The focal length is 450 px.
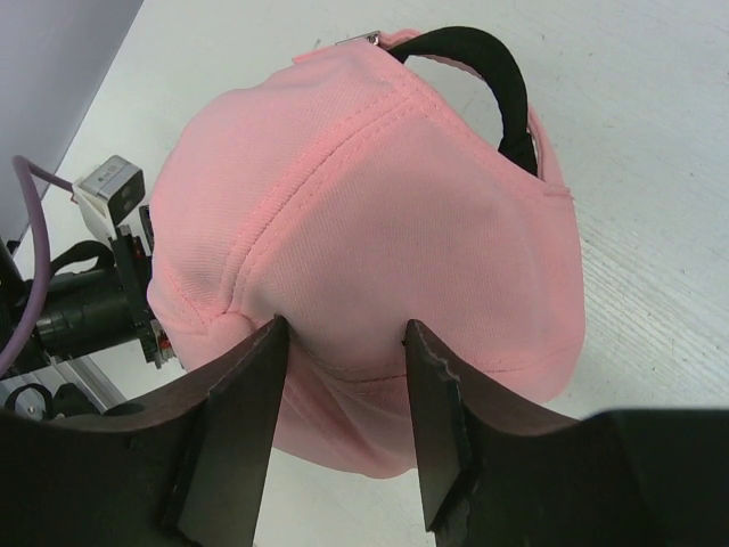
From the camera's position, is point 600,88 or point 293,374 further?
point 600,88

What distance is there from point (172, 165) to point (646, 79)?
0.323 m

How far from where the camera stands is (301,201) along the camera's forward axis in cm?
13.3

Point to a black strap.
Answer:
[484,63]

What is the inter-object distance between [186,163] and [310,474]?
12.95 inches

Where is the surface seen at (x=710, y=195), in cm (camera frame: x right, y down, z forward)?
(23.2, -5.7, 29.6)

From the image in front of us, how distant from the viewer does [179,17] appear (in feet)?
1.496

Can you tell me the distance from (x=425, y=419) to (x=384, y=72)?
0.348 ft

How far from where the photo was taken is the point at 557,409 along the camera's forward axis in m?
0.329

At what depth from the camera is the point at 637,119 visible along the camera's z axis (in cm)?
31.1

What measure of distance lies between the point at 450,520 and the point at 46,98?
635 mm

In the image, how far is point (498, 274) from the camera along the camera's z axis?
15.4cm

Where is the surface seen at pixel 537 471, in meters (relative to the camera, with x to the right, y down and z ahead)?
(0.018, 0.020, 0.046)

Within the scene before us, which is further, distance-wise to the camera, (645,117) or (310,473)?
(310,473)

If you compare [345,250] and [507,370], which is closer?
[345,250]

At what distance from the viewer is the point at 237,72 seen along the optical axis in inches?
16.91

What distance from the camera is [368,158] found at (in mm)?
134

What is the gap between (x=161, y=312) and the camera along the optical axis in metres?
0.160
